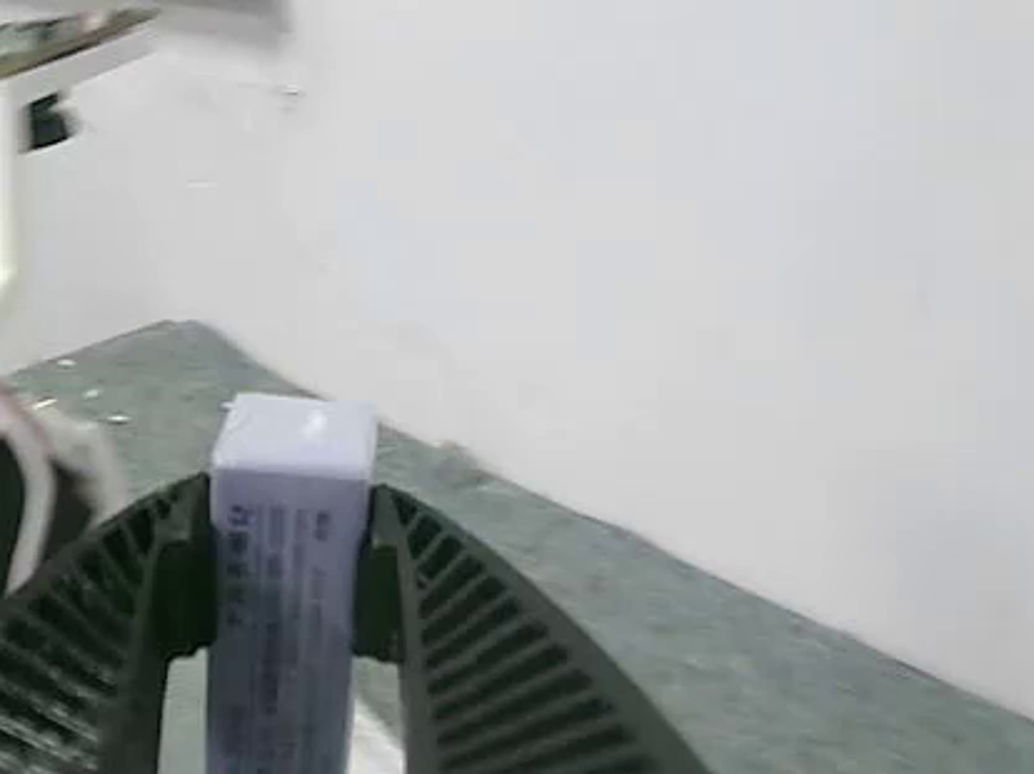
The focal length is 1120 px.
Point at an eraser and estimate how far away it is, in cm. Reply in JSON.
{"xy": [288, 657], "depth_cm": 12.3}
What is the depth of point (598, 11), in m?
0.518
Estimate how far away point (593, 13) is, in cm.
52.0
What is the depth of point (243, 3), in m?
0.672
